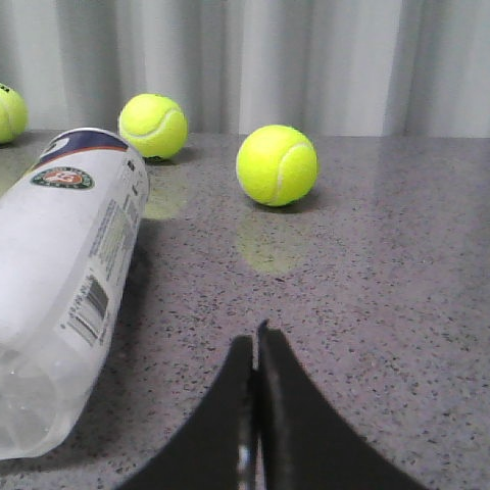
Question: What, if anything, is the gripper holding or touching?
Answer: The gripper does not appear to be holding or touching any object.

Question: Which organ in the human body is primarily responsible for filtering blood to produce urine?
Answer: The kidney is primarily responsible for filtering blood to produce urine.

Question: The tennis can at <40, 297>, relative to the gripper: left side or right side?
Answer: left

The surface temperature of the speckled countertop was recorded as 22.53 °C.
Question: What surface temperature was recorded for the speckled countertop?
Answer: The recorded surface temperature of the countertop was 22.53 °C.

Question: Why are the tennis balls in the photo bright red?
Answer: The tennis balls are not red; they are bright yellow-green.

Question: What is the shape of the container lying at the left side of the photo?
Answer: The container is cylindrical.

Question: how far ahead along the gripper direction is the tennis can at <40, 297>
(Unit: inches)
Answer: 2.3

